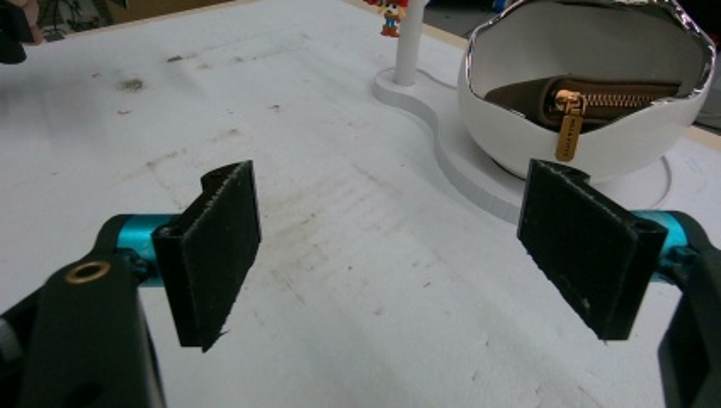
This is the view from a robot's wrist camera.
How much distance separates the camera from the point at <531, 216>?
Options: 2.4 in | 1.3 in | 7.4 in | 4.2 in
4.2 in

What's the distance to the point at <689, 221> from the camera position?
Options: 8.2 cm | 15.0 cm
8.2 cm

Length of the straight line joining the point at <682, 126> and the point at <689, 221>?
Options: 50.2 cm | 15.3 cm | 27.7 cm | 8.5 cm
15.3 cm

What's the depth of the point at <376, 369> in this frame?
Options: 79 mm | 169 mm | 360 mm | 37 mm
169 mm

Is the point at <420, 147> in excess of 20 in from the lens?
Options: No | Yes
No

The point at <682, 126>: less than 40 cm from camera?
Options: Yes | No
Yes

